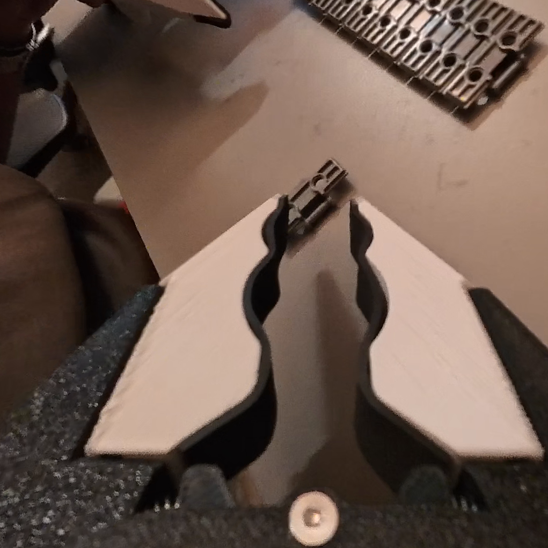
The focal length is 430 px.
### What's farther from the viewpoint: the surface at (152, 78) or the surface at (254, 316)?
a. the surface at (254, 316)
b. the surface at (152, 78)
b.

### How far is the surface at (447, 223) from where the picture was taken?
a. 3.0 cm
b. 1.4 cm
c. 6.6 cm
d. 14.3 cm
d.

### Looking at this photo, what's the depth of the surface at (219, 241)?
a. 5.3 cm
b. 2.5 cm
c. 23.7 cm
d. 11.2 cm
d.

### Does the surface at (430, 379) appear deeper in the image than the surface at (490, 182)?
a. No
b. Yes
a.

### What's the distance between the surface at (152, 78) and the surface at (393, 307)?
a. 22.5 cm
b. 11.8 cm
a.

